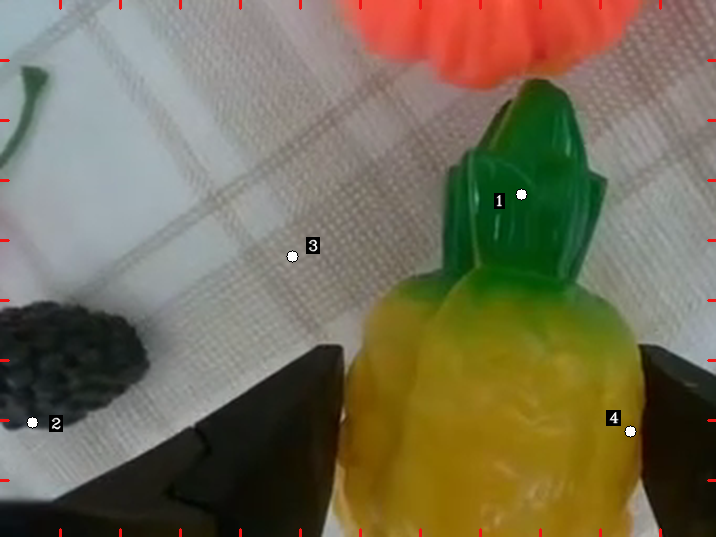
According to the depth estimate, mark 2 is 119 millimeters from the camera.
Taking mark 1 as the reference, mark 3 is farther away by 34 millimeters.
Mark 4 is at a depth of 85 millimeters.
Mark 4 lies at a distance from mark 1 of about 34 millimeters.
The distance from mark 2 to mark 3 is 51 millimeters.
